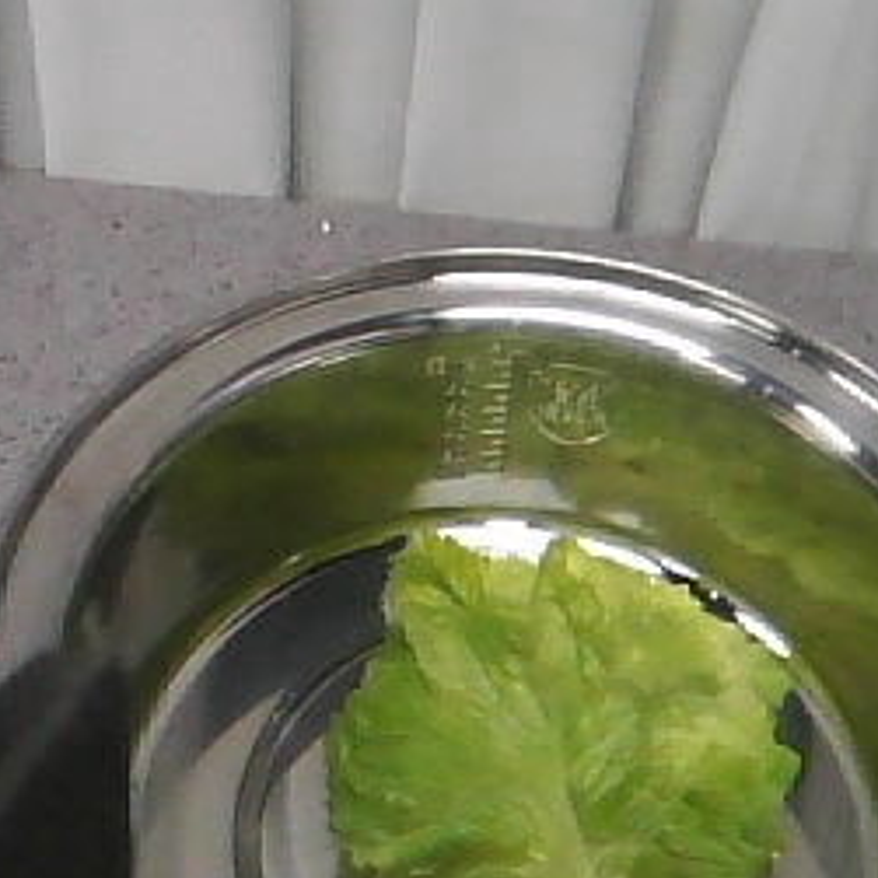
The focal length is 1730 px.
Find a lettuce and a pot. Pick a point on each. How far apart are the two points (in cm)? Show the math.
Lettuce: pixel (557, 757), depth ~ 41.2 cm
Pot: pixel (208, 529), depth ~ 42.9 cm
Gap in the image plane ~ 10.1 cm
Depth gap = 42.9 - 41.2 = 1.7 cm
Distance = sqrt(gap in the image plane**2 + depth gap**2) = sqrt(10.1**2 + 1.7**2) = 10.2 cm
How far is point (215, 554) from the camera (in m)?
0.435
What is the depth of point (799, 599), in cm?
45.3
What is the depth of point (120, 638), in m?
0.395
